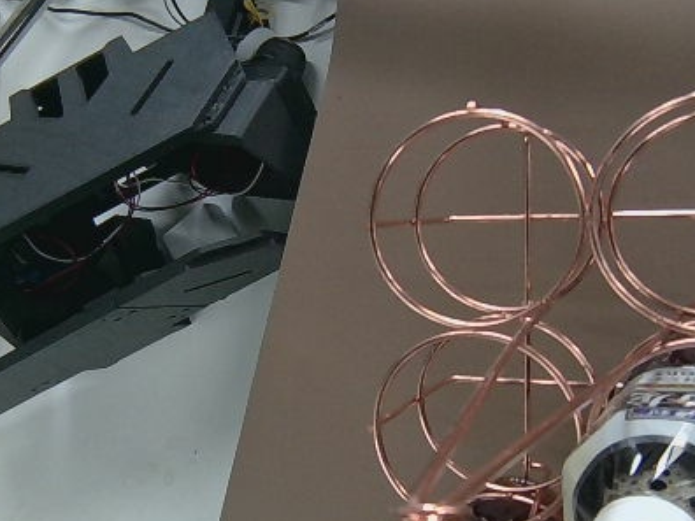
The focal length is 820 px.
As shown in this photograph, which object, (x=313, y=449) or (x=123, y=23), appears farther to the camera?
(x=123, y=23)

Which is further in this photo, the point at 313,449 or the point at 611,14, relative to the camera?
the point at 313,449

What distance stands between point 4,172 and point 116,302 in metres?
0.13

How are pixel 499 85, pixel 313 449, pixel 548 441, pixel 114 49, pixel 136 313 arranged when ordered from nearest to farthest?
pixel 548 441
pixel 499 85
pixel 313 449
pixel 136 313
pixel 114 49

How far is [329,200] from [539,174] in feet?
0.45

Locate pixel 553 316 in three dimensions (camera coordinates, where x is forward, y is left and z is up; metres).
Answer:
(0.491, -0.124, -0.034)

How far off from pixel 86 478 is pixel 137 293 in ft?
0.92

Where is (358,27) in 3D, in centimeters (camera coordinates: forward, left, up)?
(54.4, -0.7, 15.1)

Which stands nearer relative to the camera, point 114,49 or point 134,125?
point 134,125

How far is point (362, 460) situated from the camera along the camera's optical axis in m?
0.53

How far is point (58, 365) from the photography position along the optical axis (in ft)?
2.12

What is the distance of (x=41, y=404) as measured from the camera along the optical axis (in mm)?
764

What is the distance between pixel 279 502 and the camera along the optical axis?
0.55 meters

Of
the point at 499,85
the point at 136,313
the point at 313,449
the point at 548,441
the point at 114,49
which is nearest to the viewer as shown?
the point at 548,441

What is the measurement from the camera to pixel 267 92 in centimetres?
55.3

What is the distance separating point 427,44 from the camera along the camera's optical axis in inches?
20.72

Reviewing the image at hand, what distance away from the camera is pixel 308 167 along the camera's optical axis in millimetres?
554

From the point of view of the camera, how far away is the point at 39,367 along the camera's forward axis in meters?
0.63

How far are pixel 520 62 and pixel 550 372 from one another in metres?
0.19

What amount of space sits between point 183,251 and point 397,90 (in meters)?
0.25

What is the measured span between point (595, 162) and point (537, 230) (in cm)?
5.1

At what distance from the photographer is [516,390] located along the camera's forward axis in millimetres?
495

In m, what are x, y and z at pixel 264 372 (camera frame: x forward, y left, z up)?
(0.560, 0.058, -0.078)
